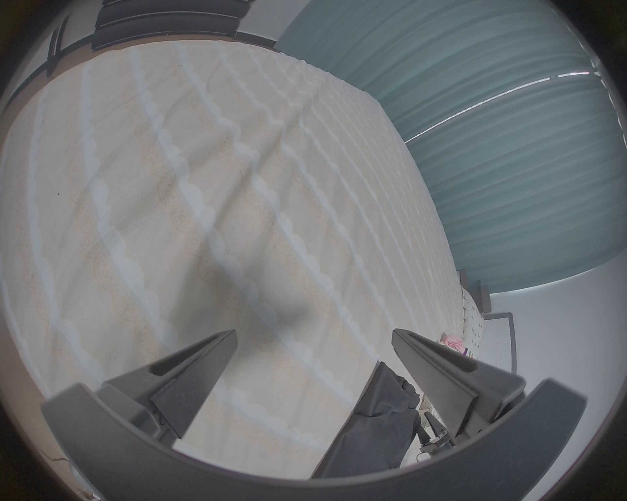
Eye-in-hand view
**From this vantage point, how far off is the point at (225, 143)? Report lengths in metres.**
about 0.156 m

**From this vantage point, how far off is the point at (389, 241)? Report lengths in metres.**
about 0.338 m

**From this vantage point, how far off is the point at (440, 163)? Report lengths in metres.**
about 1.013 m

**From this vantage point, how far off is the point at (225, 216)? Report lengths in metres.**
about 0.144 m

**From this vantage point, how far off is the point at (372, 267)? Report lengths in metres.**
about 0.276 m

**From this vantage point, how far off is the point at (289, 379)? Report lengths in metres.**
about 0.145 m

